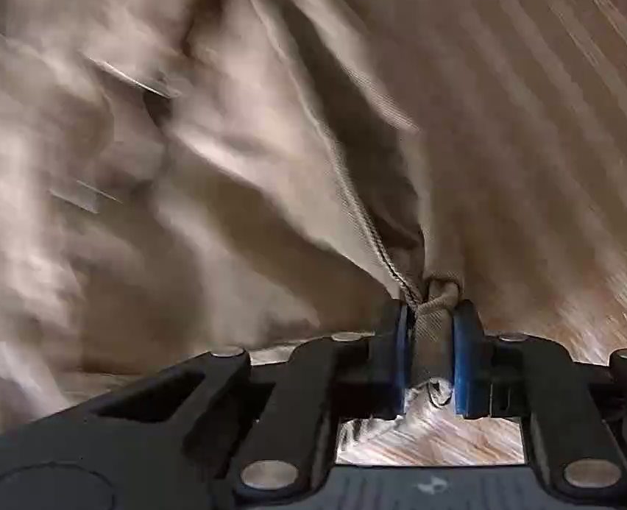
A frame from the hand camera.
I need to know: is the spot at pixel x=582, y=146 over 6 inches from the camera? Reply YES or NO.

YES.

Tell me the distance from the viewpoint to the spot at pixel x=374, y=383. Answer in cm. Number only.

9.4

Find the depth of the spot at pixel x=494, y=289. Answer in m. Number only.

0.192

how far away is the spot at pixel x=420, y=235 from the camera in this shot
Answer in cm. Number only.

19.0

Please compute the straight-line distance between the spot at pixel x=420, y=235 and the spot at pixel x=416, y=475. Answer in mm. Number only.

135

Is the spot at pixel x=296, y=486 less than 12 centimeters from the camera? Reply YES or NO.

YES.

